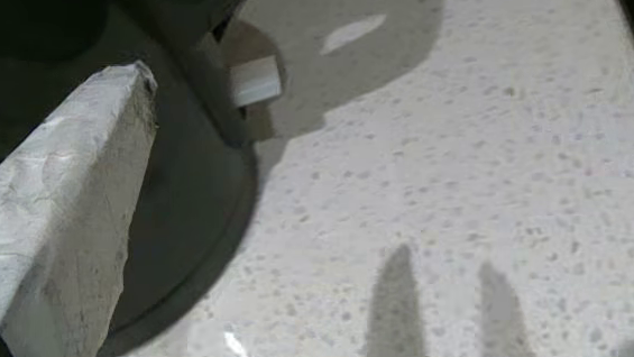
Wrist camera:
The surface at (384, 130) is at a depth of 328 mm.
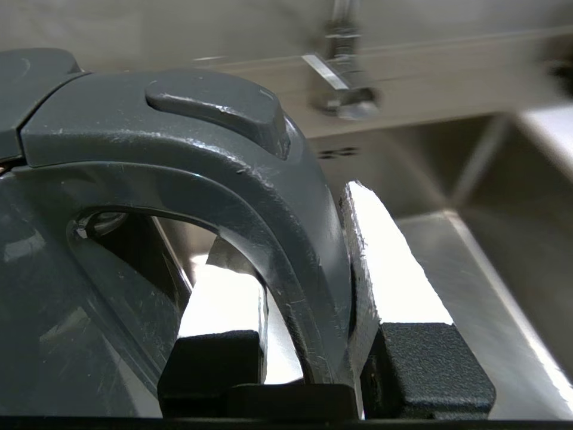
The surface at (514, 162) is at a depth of 535 mm.
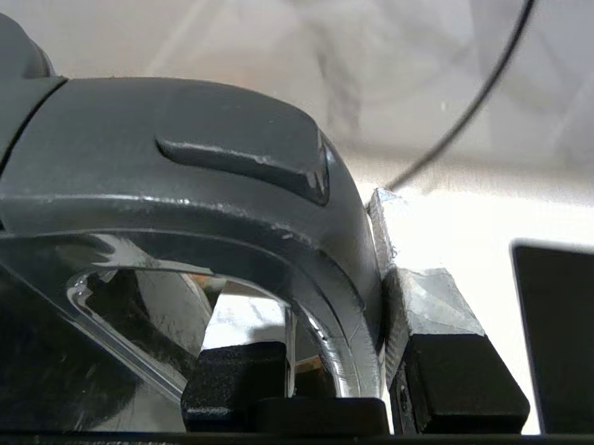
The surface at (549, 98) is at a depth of 365 mm.
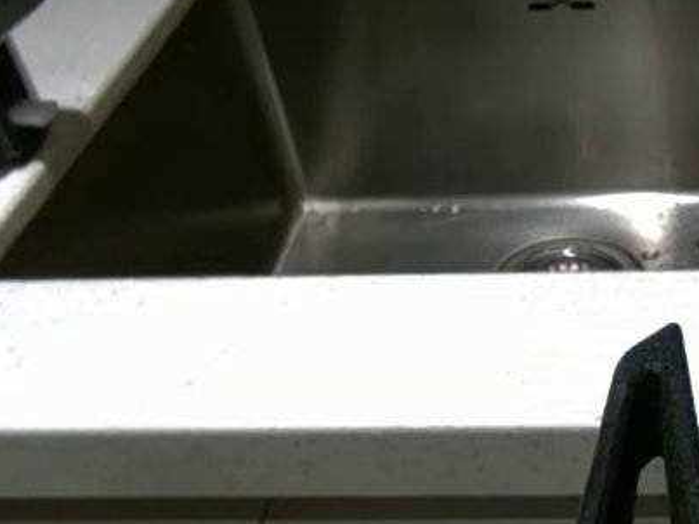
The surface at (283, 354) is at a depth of 482 mm.
